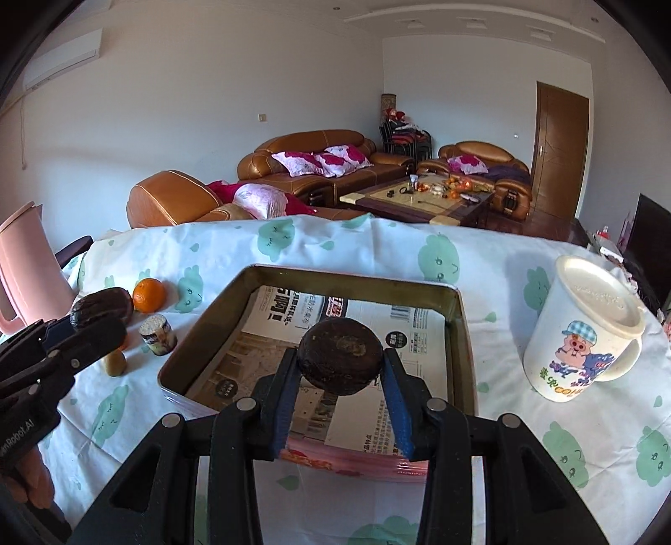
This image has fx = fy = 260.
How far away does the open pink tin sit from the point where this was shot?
7.0 inches.
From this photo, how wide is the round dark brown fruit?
1.5 inches.
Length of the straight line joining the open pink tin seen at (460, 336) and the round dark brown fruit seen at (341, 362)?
4.6 inches.
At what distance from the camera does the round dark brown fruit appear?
4.1 inches.
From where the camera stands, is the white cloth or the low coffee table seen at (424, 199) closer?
The white cloth.
